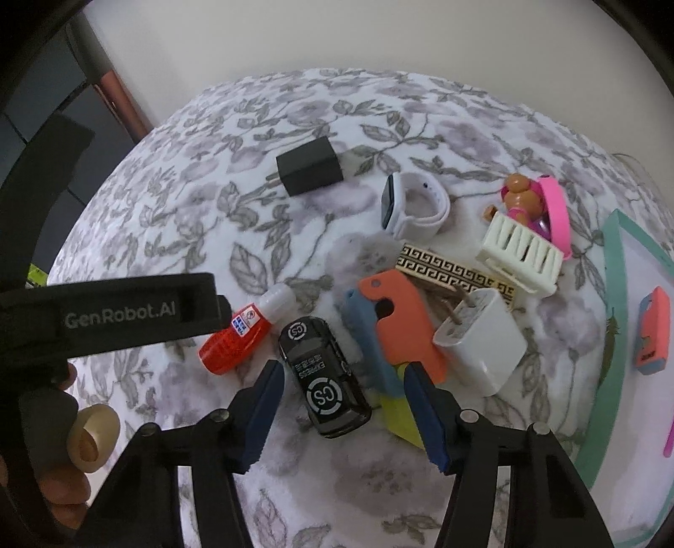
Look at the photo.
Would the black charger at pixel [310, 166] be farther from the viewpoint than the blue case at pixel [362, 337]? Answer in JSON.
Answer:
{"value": true}
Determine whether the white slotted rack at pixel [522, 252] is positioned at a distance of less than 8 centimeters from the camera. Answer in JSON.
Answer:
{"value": false}
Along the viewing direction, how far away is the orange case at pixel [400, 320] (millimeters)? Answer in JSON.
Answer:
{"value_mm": 135}
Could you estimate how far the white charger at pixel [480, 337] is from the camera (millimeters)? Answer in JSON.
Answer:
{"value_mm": 106}
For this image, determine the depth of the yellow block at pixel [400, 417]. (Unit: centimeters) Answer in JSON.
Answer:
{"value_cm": 12}
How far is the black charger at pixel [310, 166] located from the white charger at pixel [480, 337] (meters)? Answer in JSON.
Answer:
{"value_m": 0.17}
